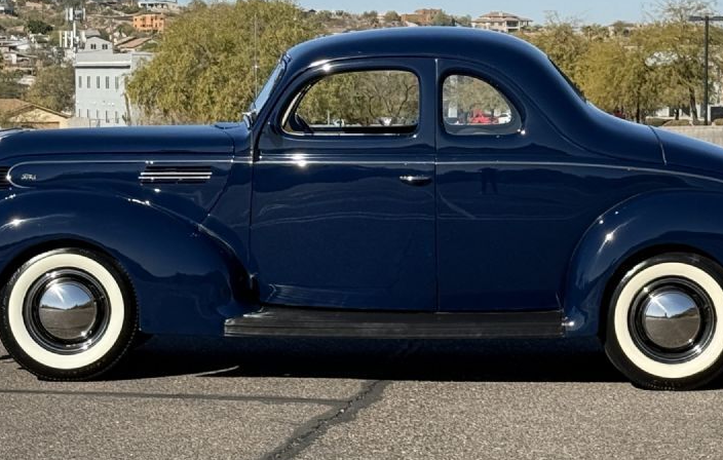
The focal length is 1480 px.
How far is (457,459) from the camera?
21.2 feet

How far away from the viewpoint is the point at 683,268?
25.6 feet

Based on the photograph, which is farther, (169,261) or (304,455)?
(169,261)

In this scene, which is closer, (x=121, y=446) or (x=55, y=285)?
(x=121, y=446)

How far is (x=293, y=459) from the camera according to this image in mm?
6501

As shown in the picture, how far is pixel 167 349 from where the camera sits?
936 cm

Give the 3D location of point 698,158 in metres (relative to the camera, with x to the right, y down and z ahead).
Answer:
(1.83, -0.39, 7.97)

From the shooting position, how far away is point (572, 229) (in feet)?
26.1

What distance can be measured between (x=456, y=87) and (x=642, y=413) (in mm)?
2073

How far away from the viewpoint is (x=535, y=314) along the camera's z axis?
7955 millimetres

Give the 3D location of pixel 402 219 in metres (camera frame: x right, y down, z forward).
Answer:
(0.22, -0.06, 8.00)

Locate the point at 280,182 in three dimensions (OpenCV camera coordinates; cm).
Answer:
(-44, -26, 808)

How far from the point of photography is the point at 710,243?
306 inches

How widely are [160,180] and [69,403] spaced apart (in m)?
1.32

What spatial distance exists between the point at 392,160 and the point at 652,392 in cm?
186

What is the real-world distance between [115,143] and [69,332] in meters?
1.08

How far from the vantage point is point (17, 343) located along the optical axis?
8101mm

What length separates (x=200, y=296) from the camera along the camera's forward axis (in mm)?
8009

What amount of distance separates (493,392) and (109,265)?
86.2 inches

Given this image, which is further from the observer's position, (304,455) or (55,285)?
(55,285)

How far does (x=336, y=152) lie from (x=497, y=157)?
878 mm
